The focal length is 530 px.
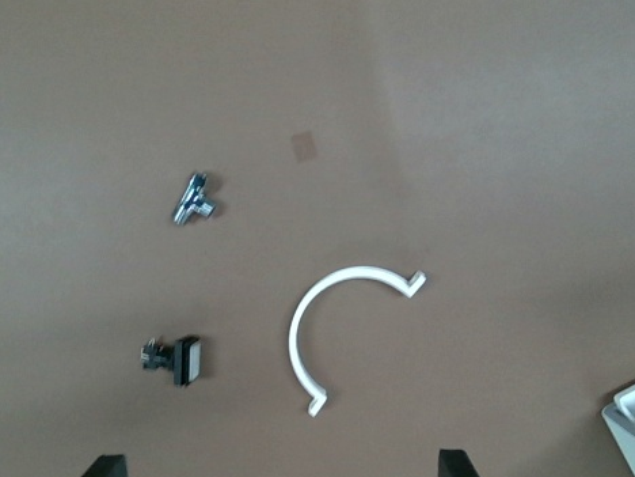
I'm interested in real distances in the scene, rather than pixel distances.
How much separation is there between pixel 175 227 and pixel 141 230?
0.038 metres

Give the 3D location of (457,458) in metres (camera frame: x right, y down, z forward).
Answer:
(0.038, 0.059, 0.139)

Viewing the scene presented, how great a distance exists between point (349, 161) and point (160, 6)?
25.9cm

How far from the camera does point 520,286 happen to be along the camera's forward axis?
0.590 metres

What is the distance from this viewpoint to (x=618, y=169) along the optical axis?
22.93 inches

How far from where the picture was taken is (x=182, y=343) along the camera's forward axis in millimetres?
564

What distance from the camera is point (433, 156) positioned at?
1.905 feet

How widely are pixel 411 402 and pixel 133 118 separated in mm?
445

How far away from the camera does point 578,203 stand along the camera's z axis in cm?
58.5

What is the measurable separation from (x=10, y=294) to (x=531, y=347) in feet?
1.954

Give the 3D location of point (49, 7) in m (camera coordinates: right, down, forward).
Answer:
(-0.286, -0.245, 0.569)

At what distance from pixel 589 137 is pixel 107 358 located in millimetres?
593

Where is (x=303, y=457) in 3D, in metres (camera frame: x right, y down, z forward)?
(-0.017, 0.255, 0.601)

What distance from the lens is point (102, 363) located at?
0.594 metres

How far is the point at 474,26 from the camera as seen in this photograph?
572 mm

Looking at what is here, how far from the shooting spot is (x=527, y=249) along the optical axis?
1.928 ft

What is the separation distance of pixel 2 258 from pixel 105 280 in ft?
0.387

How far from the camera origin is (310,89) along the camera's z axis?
576 mm
